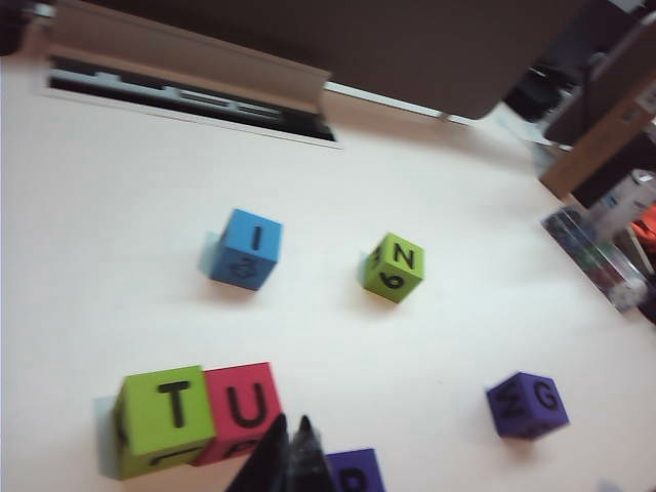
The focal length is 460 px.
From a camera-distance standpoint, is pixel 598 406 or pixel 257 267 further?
pixel 598 406

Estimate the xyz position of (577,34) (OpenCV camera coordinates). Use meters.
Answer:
(0.614, -0.544, 1.193)

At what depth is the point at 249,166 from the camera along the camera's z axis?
0.576 meters

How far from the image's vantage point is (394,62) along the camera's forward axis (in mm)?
778

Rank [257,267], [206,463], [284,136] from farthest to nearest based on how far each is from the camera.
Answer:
[284,136]
[257,267]
[206,463]

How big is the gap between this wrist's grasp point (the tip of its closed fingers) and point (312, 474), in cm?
1.7

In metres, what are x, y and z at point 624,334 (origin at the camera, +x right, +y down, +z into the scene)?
(0.456, 0.139, 0.742)

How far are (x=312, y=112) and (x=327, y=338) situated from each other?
408 millimetres

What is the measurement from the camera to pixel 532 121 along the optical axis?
4.065 ft

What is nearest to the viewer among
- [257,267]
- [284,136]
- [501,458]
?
[257,267]

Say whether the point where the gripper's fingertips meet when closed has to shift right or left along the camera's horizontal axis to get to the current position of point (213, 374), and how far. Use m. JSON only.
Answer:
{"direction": "left", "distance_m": 0.077}

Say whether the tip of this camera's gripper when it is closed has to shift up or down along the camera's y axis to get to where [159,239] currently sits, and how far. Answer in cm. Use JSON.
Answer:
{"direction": "up", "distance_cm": 4.5}

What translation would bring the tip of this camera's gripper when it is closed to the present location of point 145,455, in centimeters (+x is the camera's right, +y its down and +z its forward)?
(-10.6, 8.8, 18.7)

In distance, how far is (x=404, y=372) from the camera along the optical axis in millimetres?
479

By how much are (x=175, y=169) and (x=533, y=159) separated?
2.742 ft

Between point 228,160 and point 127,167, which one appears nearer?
point 127,167

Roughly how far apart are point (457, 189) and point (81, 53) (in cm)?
57.9

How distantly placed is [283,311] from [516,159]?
75.0 centimetres

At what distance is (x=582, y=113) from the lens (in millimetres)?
1006

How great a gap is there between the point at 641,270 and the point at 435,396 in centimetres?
60.4

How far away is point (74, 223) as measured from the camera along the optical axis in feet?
1.351

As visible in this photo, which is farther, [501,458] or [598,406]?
[598,406]

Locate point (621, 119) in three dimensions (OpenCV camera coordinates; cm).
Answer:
(52.9, -23.8, 86.8)

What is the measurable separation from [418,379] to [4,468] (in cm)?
35.0

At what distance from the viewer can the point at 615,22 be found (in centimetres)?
111.8

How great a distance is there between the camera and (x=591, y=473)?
0.511m

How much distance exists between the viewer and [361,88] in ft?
2.638
